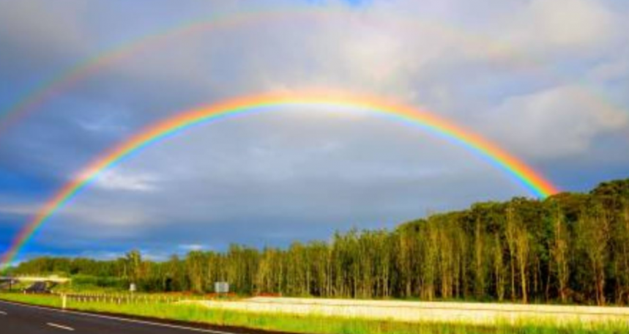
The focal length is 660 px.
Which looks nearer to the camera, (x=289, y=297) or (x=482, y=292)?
(x=482, y=292)

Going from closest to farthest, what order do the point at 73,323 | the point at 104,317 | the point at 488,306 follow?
the point at 73,323, the point at 104,317, the point at 488,306

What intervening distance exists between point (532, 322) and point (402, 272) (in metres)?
43.2

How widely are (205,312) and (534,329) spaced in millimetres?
15448

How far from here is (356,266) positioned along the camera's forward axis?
66656 millimetres

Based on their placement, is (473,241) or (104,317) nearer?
(104,317)

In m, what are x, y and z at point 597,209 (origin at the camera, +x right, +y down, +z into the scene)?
(22.50, 3.41, 52.33)

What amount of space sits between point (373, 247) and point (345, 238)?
19.1ft

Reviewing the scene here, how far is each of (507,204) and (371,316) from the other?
51143 millimetres

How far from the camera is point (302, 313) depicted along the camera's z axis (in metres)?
29.2

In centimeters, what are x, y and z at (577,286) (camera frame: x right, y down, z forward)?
(1962, 888, 4911)

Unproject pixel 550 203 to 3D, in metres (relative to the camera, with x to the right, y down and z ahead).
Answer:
(25.63, 4.02, 71.45)

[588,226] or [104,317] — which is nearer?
[104,317]

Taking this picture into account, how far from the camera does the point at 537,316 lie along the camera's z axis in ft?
79.1

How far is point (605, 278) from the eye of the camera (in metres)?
47.3

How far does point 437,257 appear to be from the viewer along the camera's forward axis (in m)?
57.2

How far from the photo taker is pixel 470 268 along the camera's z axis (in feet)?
183

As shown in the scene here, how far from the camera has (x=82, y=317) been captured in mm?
29191

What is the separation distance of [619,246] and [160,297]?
140 feet

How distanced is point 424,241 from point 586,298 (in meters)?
16.1

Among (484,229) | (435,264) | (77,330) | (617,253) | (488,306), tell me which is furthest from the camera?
(484,229)

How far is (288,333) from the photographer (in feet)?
62.6

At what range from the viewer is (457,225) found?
7051 cm
